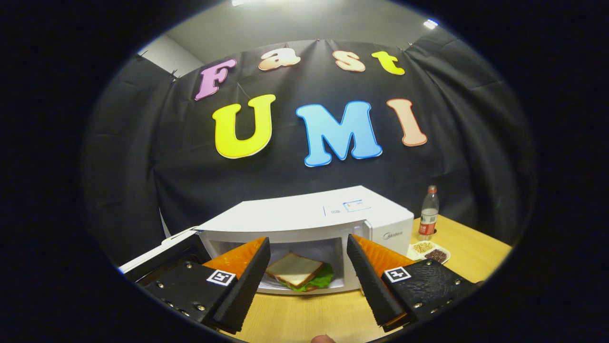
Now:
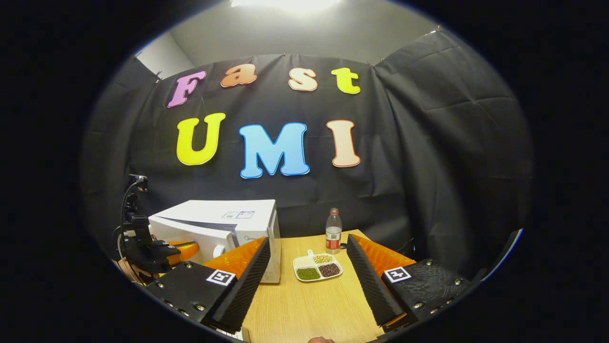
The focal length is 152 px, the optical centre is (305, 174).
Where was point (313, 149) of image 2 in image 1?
[380, 129]
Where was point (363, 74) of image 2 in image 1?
[400, 57]
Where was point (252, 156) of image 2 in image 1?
[317, 139]
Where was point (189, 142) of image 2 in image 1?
[231, 131]
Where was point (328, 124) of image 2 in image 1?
[388, 102]
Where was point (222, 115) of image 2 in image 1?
[272, 96]
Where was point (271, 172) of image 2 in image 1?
[341, 157]
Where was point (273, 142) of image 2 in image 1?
[338, 122]
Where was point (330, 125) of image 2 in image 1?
[390, 104]
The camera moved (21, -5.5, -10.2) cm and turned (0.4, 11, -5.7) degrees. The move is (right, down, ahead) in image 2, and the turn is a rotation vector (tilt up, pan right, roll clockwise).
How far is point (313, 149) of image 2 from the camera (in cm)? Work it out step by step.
Match in image 1: (380, 129)
Lens distortion: too large to triangulate
Depth ≈ 75.5 cm
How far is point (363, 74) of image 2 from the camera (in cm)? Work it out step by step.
Match in image 1: (400, 57)
Lens distortion: too large to triangulate
Depth ≈ 82.4 cm
